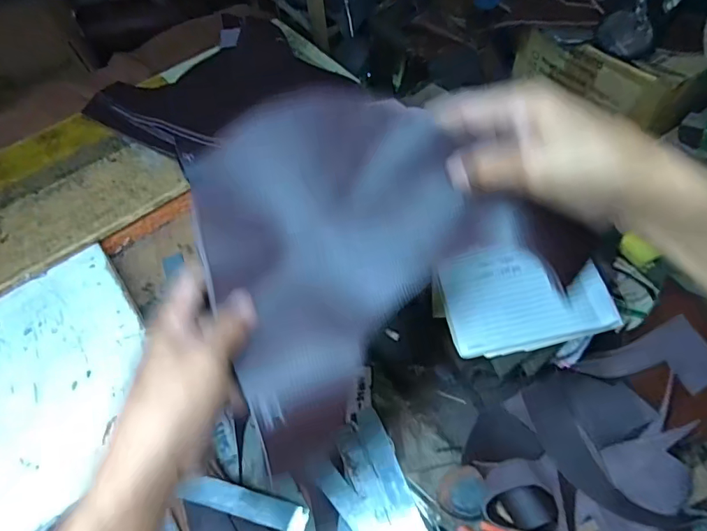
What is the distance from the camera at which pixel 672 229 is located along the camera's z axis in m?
0.26

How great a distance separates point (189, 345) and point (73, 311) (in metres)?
0.45

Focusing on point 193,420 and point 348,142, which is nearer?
point 193,420

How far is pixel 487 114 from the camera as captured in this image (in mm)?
295

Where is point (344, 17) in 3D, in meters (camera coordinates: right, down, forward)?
(-0.017, -0.485, 0.913)

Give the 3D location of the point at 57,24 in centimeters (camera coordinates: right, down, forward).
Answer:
(-109.5, -89.3, 173.0)

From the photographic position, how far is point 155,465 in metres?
0.23

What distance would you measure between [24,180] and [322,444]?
0.61m

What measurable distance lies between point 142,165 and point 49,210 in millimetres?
145

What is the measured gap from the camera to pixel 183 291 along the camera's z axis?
29.7 cm

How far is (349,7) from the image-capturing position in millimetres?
905

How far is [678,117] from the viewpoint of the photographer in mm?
674

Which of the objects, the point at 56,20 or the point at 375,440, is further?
the point at 56,20

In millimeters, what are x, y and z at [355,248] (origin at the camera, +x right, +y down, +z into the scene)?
(1, -12, 340)

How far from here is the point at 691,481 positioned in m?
0.48

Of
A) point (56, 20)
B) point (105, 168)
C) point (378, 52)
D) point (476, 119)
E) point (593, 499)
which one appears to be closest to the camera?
point (476, 119)

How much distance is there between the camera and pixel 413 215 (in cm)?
33.3

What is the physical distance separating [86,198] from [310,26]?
57.3cm

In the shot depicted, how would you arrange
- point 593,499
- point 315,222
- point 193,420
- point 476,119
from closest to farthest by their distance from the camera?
point 193,420 < point 476,119 < point 315,222 < point 593,499

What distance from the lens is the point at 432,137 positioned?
1.047 ft

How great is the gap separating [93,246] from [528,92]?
615 millimetres

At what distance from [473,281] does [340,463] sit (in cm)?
24.3

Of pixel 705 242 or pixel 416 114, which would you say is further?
pixel 416 114
